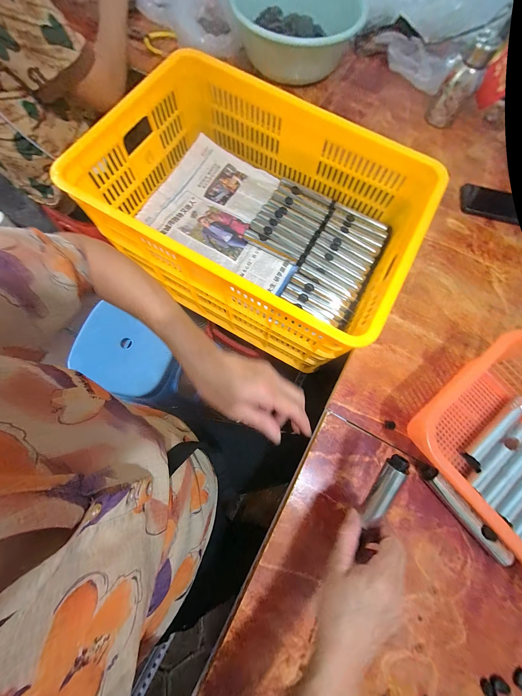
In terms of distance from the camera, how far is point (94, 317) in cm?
63.9

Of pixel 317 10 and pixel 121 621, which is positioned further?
pixel 317 10

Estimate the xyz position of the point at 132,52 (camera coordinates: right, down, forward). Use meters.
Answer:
(-0.308, -0.709, 0.566)

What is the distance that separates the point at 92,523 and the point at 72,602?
4.8 centimetres

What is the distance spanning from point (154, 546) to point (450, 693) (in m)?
0.434

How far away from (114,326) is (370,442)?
26.55 inches

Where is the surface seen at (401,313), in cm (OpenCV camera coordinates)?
(25.7, -6.4, 43.1)

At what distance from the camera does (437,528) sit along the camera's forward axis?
0.357m

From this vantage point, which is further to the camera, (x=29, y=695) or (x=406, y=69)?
(x=406, y=69)

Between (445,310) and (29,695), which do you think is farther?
(445,310)

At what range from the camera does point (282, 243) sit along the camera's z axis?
0.540 m

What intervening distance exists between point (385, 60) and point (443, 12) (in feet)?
0.548

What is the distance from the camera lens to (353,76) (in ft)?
1.921

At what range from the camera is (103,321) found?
646 mm

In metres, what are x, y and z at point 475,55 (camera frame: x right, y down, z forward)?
(0.421, -0.576, 0.463)

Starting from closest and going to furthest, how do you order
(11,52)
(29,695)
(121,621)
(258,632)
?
(29,695) < (121,621) < (258,632) < (11,52)

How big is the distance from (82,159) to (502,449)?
0.849 metres

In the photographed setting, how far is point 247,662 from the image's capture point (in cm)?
30.2

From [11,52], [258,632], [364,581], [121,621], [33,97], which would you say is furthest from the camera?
[33,97]

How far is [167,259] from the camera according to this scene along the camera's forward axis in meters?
0.455

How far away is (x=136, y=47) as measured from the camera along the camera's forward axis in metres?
0.578

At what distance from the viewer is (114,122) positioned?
429 millimetres

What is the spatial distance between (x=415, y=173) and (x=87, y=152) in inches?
23.79
